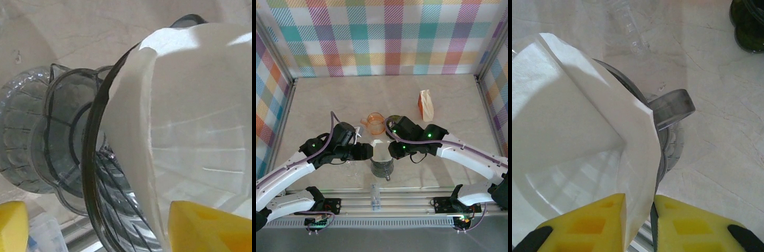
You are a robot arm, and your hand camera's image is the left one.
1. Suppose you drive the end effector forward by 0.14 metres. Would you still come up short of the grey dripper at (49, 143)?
No
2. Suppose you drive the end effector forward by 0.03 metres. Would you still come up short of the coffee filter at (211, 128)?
Yes
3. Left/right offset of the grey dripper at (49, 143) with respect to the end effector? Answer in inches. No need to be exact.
From here, 1 inch to the left.
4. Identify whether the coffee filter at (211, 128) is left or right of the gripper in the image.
It's right for the coffee filter at (211, 128).
